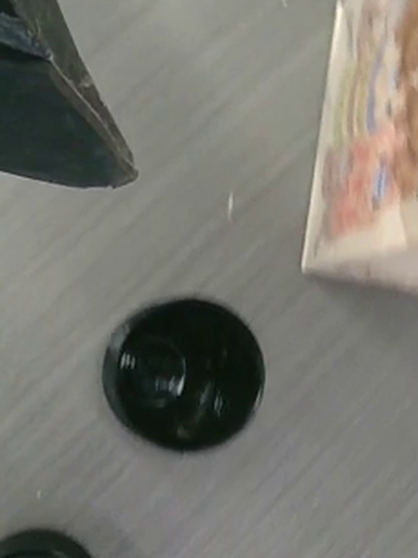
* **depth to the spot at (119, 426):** 20.0 in.
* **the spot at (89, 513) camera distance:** 19.5 in.
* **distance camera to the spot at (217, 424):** 16.4 in.
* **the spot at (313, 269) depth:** 21.6 in.
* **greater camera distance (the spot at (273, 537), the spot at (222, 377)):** The spot at (273, 537).
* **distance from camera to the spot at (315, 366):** 22.0 in.
